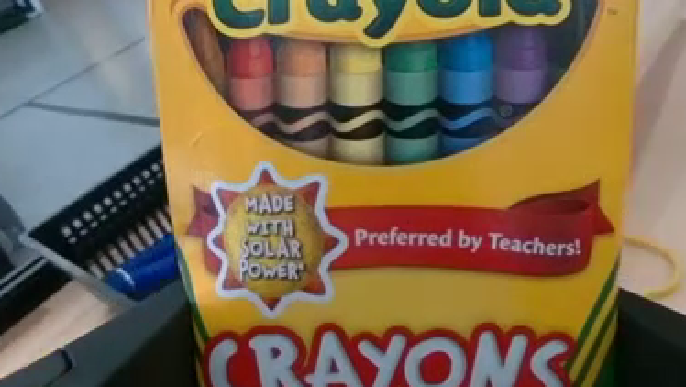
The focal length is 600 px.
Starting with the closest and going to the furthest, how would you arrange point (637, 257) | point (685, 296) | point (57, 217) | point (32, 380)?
point (32, 380) → point (685, 296) → point (637, 257) → point (57, 217)

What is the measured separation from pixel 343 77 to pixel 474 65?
0.016 meters

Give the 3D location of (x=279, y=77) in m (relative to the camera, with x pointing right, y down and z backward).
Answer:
(-0.008, -0.015, -0.078)

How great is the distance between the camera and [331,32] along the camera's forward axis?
76 mm

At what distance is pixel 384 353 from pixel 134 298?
10.03 inches

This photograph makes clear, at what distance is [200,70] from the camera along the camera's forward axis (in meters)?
0.078

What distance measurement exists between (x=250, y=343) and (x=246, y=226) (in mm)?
17

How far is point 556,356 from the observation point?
8.0 centimetres

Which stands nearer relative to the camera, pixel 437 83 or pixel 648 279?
pixel 437 83

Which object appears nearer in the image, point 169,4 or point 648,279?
point 169,4

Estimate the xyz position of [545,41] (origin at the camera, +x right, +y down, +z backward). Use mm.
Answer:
(25, -19, -74)

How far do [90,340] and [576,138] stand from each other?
0.070 metres

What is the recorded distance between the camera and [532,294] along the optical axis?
79 millimetres

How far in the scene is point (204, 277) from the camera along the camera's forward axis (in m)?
0.083

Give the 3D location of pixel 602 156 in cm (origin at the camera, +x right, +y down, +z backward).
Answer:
(3.3, -0.5, -7.6)

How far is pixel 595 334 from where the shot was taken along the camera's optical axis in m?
0.080

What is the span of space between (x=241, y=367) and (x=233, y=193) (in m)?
0.025

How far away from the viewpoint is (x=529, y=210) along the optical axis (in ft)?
0.253

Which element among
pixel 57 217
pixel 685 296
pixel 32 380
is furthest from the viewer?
pixel 57 217

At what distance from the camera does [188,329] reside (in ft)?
0.294

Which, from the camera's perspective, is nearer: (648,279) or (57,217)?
(648,279)

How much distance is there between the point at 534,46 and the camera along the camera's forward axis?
7.4 centimetres
